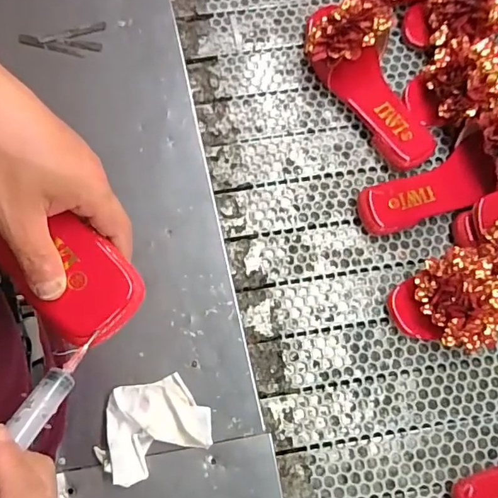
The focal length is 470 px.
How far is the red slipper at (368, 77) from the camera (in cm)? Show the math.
Opposite edges: (330, 4), (403, 170)
True span across the line of sight ~ 23.5 cm
Span in the image = sqrt((403 - 330)**2 + (170 - 4)**2) = 181 px
Distance = focal length * true span / span in the image = 470 * 23.5 / 181 = 61.0 cm
